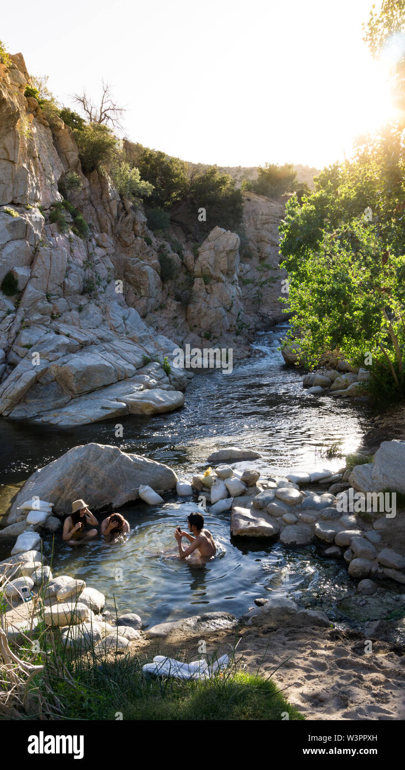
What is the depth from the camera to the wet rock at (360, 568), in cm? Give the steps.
Opposite edges: (348, 567), (372, 567)
Actual size across the view ≈ 37.5 cm
Size in pixels = 372 - 348 = 24 px
Focal length ≈ 490 px
Depth = focal length × actual size / size in pixels = 490 × 37.5 / 24 = 765.6 cm
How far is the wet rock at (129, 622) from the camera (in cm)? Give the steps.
Opposite edges: (116, 620), (141, 625)
Actual size across the view ≈ 33.9 cm
Size in pixels = √((141 - 116)² + (625 - 620)²) = 25 px
Depth = focal length × actual size / size in pixels = 490 × 33.9 / 25 = 664.4 cm
